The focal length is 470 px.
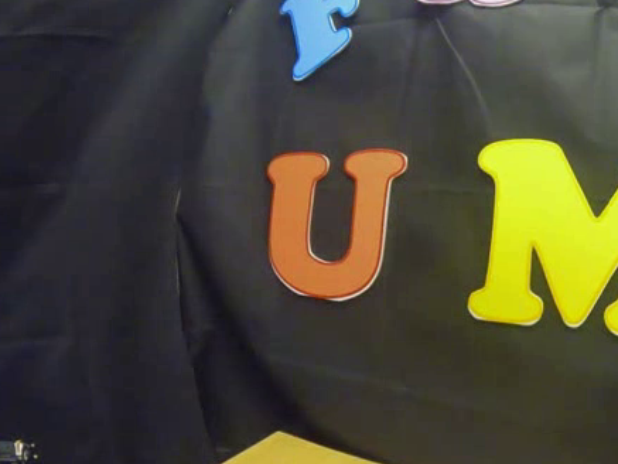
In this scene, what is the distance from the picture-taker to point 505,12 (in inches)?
27.26

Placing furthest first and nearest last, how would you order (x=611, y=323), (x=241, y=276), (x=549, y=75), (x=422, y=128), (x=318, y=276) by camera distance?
(x=241, y=276) → (x=318, y=276) → (x=422, y=128) → (x=549, y=75) → (x=611, y=323)

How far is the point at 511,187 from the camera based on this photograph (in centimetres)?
64.0

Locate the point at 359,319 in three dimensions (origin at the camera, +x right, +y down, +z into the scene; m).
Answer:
(0.090, 0.177, 0.811)

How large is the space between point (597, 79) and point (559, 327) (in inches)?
18.00

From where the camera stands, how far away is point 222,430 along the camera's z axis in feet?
3.625

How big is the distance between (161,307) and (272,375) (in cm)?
35.8

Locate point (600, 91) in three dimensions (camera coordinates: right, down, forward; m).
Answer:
(0.416, -0.271, 0.570)

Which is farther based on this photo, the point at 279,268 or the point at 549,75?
the point at 279,268

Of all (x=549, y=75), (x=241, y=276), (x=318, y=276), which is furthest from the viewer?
(x=241, y=276)

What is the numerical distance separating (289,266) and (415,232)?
0.301 metres

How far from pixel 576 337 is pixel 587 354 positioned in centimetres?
3.5

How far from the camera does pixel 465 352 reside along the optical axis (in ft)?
2.200

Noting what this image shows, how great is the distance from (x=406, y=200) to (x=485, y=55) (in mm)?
320

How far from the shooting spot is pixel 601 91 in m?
0.568

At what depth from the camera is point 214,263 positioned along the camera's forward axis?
107.4 cm

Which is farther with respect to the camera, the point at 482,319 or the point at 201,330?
the point at 201,330

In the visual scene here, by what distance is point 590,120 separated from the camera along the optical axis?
1.881 feet

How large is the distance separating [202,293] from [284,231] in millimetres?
332

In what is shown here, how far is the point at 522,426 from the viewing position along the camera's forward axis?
60.3 centimetres

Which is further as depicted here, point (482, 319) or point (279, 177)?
point (279, 177)

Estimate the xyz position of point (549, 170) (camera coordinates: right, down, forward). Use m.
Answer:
(0.348, -0.114, 0.603)

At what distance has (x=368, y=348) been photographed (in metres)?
0.796
